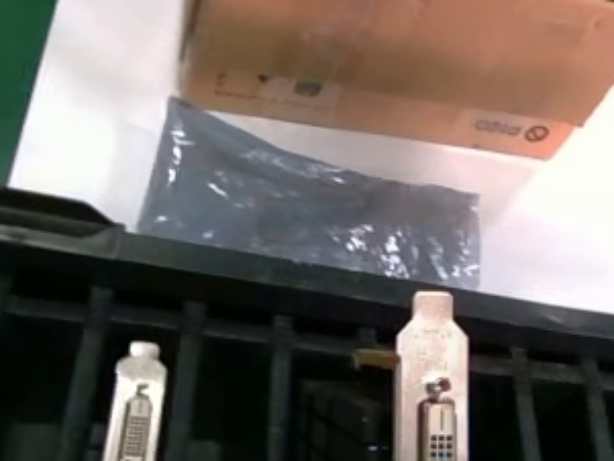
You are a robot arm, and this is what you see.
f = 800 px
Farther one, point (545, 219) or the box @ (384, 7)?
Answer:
Looks like point (545, 219).
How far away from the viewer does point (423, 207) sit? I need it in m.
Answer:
That's 0.577 meters.
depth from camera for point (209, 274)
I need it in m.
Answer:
0.338 meters, roughly.
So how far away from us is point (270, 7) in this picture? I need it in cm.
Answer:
The depth is 50.5 centimeters.
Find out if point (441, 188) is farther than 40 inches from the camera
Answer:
No
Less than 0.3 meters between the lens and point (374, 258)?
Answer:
No
